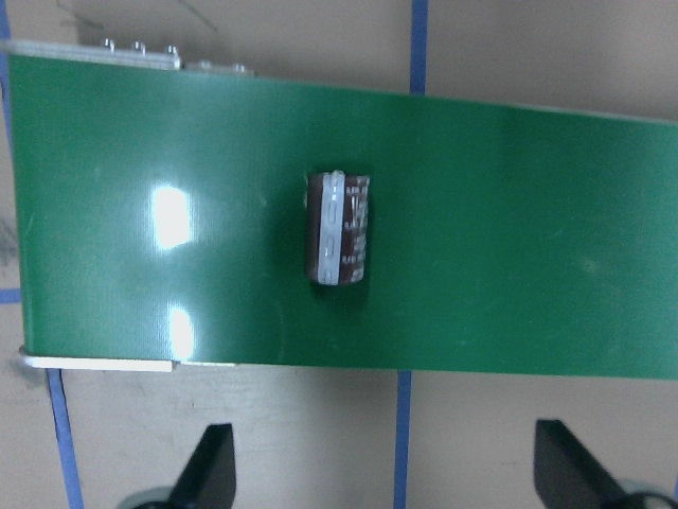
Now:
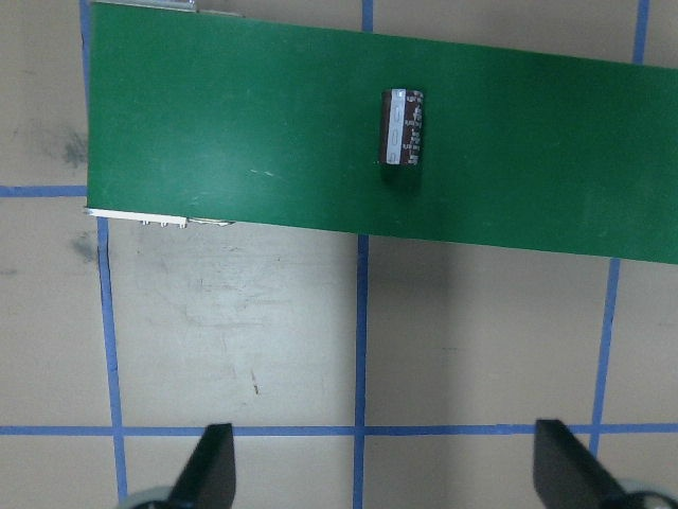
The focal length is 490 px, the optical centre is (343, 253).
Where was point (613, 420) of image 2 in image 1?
out of view
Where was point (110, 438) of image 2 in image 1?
out of view
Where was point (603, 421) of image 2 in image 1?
out of view
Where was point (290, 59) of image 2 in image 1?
[326, 135]
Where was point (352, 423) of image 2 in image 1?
out of view
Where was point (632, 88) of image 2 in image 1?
out of view
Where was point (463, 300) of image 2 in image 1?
[528, 408]
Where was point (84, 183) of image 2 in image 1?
[16, 288]
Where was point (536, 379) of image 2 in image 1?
hidden
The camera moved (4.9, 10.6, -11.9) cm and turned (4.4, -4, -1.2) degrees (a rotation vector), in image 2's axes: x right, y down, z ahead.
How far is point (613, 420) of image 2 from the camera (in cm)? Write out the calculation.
Same point in image 1: out of view, so can't triangulate
Depth by eye ≈ 50.3 cm
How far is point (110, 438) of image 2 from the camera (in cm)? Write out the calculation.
Same point in image 1: out of view, so can't triangulate
Depth by eye ≈ 49.3 cm
